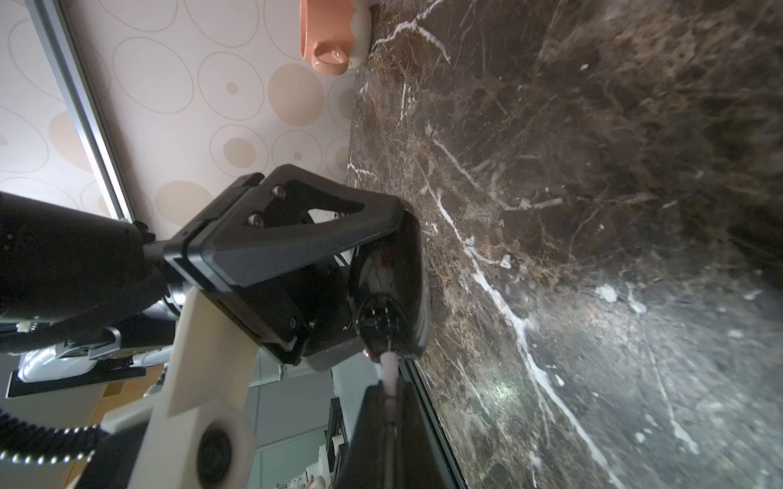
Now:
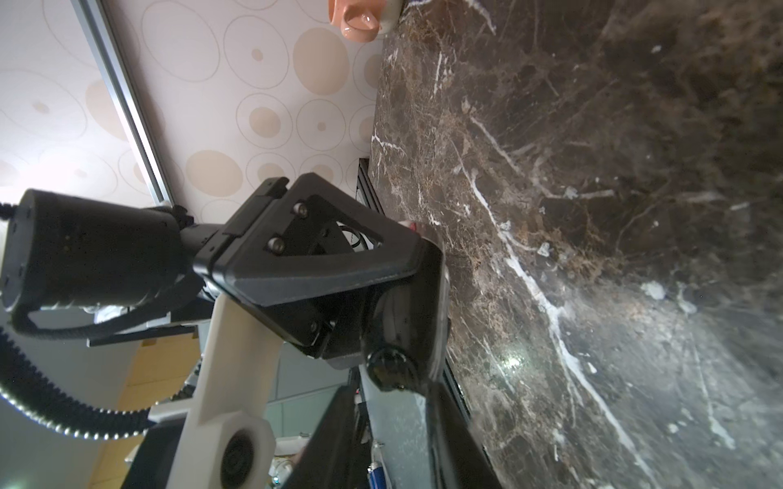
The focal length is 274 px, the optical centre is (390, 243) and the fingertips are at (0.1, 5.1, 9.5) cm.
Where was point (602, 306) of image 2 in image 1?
[563, 314]
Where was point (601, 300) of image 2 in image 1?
[561, 307]
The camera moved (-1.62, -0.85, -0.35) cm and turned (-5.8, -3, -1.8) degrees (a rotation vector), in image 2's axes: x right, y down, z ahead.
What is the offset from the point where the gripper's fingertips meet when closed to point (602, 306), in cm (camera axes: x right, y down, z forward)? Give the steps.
Match in image 1: (563, 314)
Lens distortion: small
Without the rotation = (563, 314) rotated by (5.8, 3, 1.8) degrees = (578, 293)
Shift in x = 578 - 602 = -24 px
Pixels from centre = 578 - 390 = 188 px
Depth = (focal length * move right - pixels from centre * move ahead) / shift = (274 * (-1.62) - 188 * (-0.35)) / (-24) = (-443.88 - (-65.8)) / (-24) = -378.08 / (-24) = 15.8 cm
Right of the camera ≈ 12.2 cm
Down from the camera ≈ 3.4 cm
From the fingertips = (right, down, depth) - fingertips = (12.2, 3.4, 15.8) - (0.1, 5.1, 9.5) = (12.1, -1.7, 6.3) cm
Between the fingers? no
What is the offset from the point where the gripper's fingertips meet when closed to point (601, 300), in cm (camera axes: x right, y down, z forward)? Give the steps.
Match in image 1: (561, 307)
Lens distortion: small
Without the rotation = (561, 307) rotated by (5.8, 3, 1.8) degrees = (576, 286)
Shift in x = 576 - 601 = -25 px
Pixels from centre = 576 - 390 = 186 px
Depth = (focal length * move right - pixels from centre * move ahead) / shift = (274 * (-1.62) - 186 * (-0.35)) / (-25) = (-443.88 - (-65.1)) / (-25) = -378.78 / (-25) = 15.2 cm
Right of the camera ≈ 11.7 cm
Down from the camera ≈ 2.9 cm
From the fingertips = (right, down, depth) - fingertips = (11.7, 2.9, 15.2) - (0.1, 5.1, 9.5) = (11.6, -2.2, 5.7) cm
Between the fingers? no
